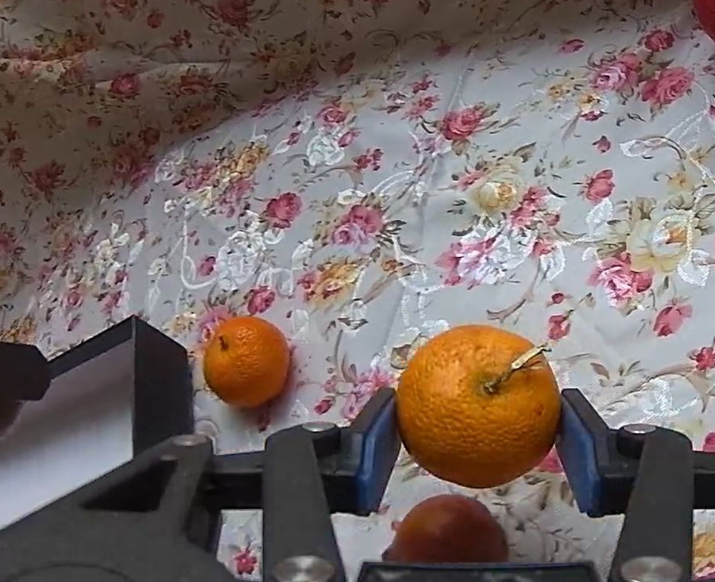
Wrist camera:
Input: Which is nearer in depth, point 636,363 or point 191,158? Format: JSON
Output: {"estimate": "point 636,363"}
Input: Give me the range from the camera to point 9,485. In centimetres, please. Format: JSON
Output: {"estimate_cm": 33.9}
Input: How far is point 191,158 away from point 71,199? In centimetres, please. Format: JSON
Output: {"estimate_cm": 13.9}
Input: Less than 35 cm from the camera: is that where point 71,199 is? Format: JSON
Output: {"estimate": false}
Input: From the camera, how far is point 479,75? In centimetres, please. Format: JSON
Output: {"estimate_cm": 31.0}
